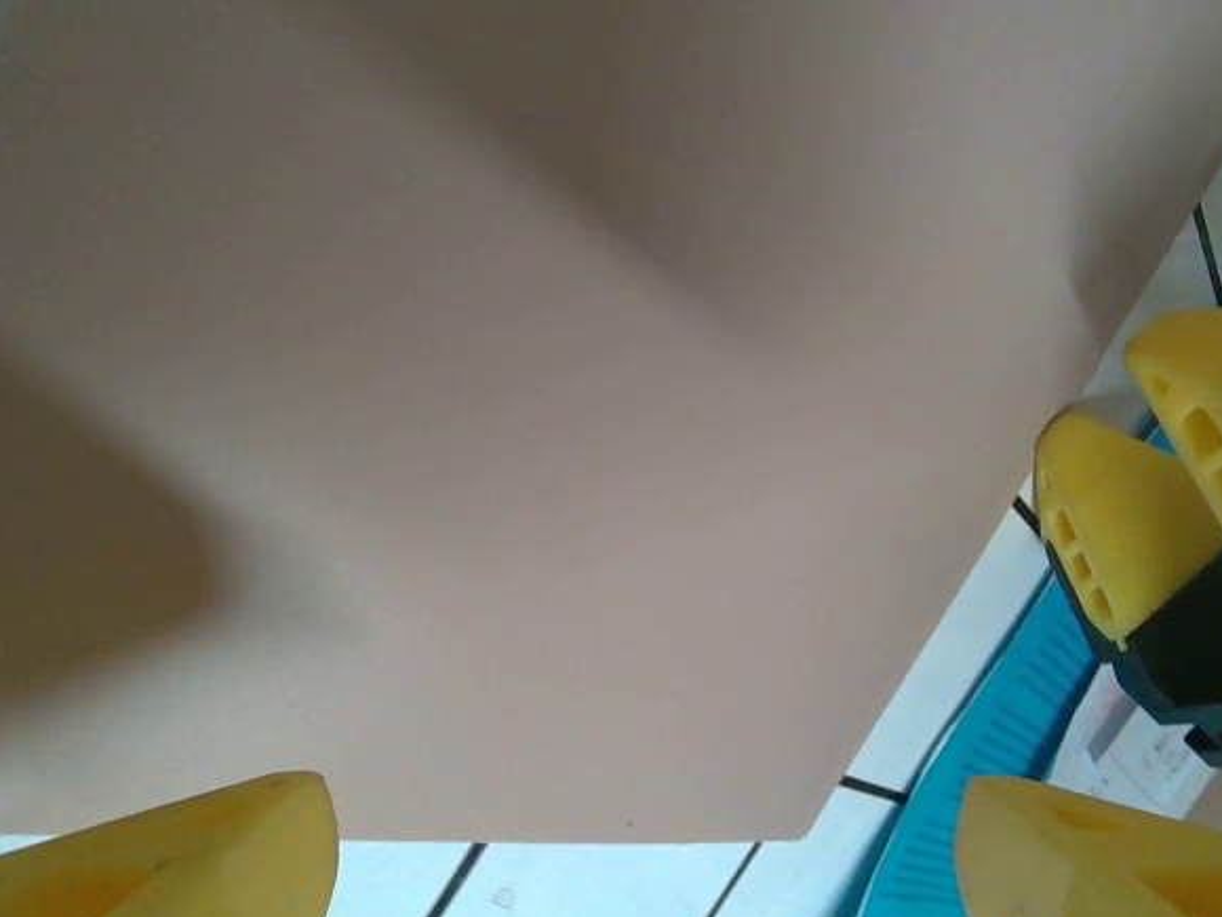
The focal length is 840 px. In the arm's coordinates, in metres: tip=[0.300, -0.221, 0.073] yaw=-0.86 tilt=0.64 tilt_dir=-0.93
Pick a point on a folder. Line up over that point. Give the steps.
Folder: pixel (553, 422)
Going straight down, the gripper lands at: (418, 575)
Gap right in the picture ≈ 0.027 m
Gap up in the picture ≈ 0.020 m
Picture right, in the arm's axes = (cos(yaw), sin(yaw)) = (cos(-0.86), sin(-0.86)) = (0.652, -0.758)
Picture up, in the arm's axes = (-sin(yaw), cos(yaw)) = (0.758, 0.652)
Move = gap right × picture right + gap up × picture up = 0.027 × (0.652, -0.758) + 0.020 × (0.758, 0.652) = (0.033, -0.007) m
Target = tip + move = (0.300, -0.221) + (0.033, -0.007) = (0.333, -0.228) m
Distance to move = √(0.033² + (-0.007)²) = 0.034 m
Lined up already (within 0.02 m)? 0.034 ≥ 0.02, so no
